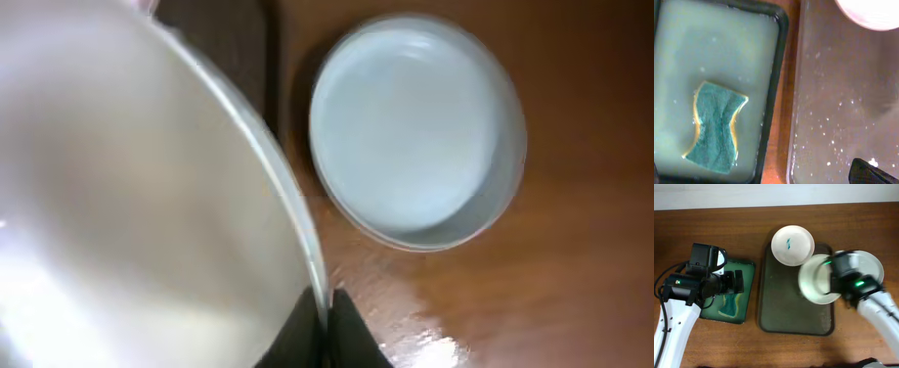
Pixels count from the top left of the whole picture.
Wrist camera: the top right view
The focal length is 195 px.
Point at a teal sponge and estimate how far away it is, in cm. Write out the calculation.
Position in the image: (715, 126)
Opposite edges: (707, 169), (724, 87)
Span in the image = √((724 - 707)² + (169 - 87)²) = 84 px
Actual span ≈ 11.7 cm
Depth = focal length × actual span / span in the image = 195 × 11.7 / 84 = 27.2 cm
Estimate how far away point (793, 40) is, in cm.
31.5
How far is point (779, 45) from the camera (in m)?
0.307
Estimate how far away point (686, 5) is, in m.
0.287
